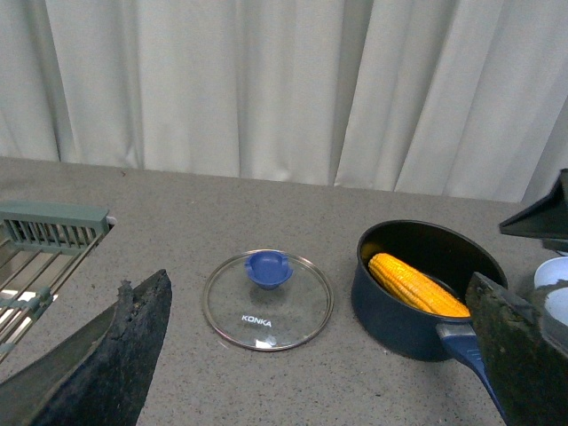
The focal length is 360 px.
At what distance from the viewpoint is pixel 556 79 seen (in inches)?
23.06

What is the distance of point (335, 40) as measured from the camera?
0.57 m

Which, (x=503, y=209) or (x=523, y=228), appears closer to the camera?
(x=523, y=228)

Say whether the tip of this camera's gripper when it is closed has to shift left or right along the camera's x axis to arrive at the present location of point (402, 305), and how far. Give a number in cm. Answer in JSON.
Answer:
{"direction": "right", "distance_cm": 11.2}

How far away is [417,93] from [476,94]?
10.1 cm

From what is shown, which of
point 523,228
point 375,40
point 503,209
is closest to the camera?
point 523,228

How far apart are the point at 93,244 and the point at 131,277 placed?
153 millimetres

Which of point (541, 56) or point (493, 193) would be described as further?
point (493, 193)

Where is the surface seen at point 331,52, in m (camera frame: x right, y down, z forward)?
(0.080, -0.275, 0.585)

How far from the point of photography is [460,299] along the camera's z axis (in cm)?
47.2

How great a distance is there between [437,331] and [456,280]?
149 millimetres

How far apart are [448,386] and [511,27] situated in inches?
21.61

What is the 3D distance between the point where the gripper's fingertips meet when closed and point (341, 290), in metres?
0.40

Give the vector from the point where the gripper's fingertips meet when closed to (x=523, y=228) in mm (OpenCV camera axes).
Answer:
(204, -10, 212)

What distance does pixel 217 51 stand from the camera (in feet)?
1.97

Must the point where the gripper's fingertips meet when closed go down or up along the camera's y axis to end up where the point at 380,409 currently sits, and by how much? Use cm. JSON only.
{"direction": "down", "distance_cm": 17.3}

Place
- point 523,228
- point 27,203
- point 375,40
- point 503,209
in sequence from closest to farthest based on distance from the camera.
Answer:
1. point 523,228
2. point 375,40
3. point 27,203
4. point 503,209

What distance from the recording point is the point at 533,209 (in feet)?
1.01

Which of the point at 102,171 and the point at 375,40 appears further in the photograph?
the point at 102,171

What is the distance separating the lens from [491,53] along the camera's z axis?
0.58 m

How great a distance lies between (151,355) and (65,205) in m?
0.63

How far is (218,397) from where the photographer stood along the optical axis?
35.1 centimetres

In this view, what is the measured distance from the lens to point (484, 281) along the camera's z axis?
92 millimetres

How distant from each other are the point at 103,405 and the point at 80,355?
0.01 m

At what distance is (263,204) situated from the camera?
658 mm

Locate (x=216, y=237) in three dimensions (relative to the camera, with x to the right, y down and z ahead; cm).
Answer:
(-10.8, 3.0, 56.8)

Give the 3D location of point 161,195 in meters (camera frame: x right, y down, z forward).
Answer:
(-0.230, -0.043, 0.664)
